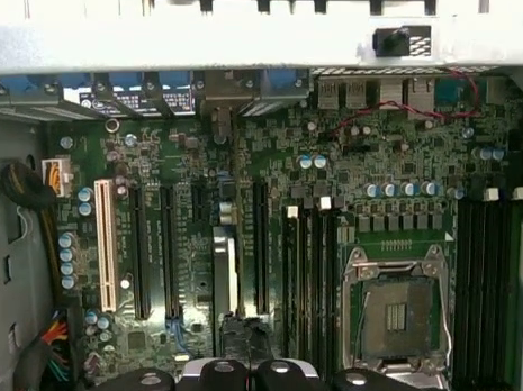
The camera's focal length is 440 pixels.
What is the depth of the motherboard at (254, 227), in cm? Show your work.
True size: about 31.7 cm
Edge pixels: (57, 219), (515, 238)
Size in pixels = sqrt((515 - 57)^2 + (238 - 219)^2) = 458 px
Depth = focal length * true size / size in pixels = 440 * 31.7 / 458 = 30.5 cm
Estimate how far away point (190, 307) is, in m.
0.304
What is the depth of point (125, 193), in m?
0.289
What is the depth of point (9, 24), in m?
0.137
